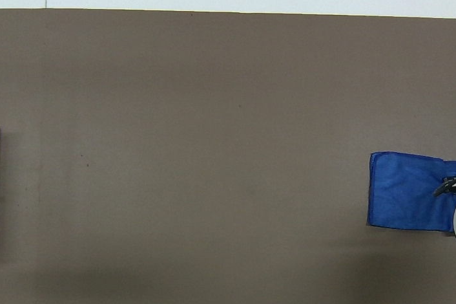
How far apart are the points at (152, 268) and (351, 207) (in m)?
0.40
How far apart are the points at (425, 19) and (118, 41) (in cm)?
61.8
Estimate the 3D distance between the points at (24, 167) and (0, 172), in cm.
4.7
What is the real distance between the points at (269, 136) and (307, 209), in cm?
16.3
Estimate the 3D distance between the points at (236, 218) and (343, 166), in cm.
23.2
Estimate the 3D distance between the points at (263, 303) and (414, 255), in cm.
30.4
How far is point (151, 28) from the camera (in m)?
0.88
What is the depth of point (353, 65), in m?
0.88
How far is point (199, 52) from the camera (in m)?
0.88
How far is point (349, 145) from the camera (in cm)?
86.8
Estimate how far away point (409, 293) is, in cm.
84.3
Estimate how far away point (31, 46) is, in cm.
87.9
